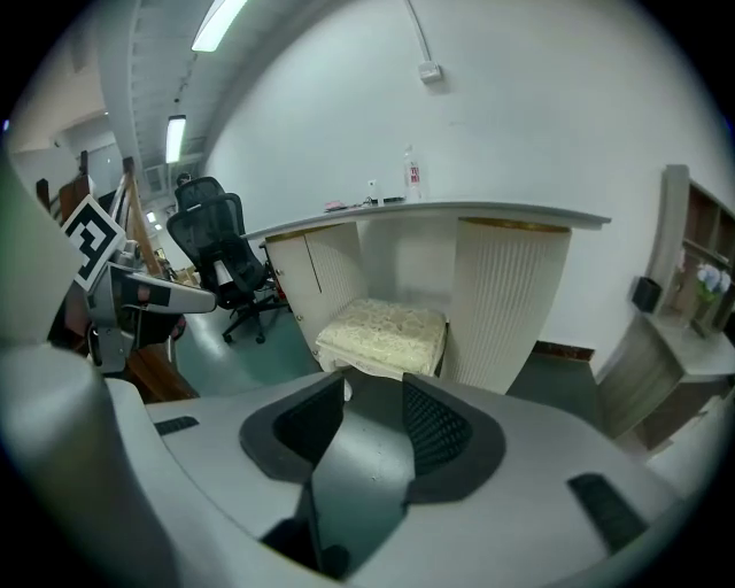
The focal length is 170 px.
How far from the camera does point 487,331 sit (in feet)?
1.195

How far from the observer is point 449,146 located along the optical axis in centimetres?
52.6

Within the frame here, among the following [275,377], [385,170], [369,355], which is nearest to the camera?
[369,355]

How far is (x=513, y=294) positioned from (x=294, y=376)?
1.036 meters

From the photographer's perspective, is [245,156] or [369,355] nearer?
[369,355]

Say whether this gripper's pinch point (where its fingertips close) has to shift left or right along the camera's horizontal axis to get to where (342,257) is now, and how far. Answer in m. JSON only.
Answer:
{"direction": "left", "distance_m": 0.087}

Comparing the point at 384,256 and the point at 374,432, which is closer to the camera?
the point at 374,432

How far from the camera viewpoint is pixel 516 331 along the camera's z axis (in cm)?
32.3

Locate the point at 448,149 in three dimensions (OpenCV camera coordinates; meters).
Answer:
(0.315, -0.554, 0.535)

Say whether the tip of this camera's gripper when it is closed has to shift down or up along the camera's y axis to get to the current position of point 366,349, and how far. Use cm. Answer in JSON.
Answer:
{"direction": "down", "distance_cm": 9.7}

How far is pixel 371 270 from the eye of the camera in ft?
3.372

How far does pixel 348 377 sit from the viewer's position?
812 mm

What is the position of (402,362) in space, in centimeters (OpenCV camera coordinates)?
(7.9, 16.5, 37.9)

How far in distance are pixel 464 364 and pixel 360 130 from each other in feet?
3.507

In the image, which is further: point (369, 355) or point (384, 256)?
point (384, 256)

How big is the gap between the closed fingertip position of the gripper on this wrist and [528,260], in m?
0.350

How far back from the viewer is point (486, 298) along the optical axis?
0.338 meters

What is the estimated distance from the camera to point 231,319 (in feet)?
4.948

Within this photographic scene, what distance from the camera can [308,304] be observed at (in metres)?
0.661

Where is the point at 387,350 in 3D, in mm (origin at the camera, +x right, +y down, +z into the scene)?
(47, 147, 408)

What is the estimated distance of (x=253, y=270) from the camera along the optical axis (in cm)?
104.7

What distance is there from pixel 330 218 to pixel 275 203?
1.165m

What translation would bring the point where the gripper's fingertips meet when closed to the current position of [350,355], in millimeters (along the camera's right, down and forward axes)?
(-40, 121, 342)

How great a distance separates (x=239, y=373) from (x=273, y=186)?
4.511ft

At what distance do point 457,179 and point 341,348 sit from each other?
744 millimetres

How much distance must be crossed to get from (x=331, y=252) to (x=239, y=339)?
1245mm

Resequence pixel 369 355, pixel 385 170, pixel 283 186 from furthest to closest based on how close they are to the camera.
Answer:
1. pixel 283 186
2. pixel 385 170
3. pixel 369 355
